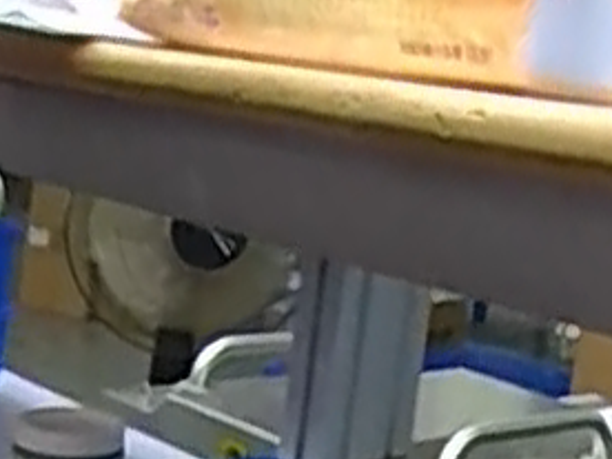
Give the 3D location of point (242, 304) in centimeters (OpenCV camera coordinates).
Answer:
(-9.5, 11.4, 218.1)

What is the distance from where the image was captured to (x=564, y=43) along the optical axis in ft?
1.13

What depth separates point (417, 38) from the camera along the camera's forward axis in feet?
1.15

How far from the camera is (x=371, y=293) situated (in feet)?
2.68

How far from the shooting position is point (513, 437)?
4.828ft

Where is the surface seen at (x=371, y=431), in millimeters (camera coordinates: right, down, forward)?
(40, 123, 875)

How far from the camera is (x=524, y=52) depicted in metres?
0.33

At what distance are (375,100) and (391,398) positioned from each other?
1.850ft

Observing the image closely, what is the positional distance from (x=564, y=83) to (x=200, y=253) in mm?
1717

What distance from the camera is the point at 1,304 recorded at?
0.99 metres

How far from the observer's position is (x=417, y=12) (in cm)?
35.2

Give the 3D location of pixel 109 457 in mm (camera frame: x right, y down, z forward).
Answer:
(-94, 110, 700)

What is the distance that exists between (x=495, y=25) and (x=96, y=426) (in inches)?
16.46

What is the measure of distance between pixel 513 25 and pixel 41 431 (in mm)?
434

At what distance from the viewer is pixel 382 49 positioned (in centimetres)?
35.3

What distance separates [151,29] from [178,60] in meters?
0.02

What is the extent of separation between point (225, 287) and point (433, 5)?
5.920ft

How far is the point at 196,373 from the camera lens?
5.402 feet
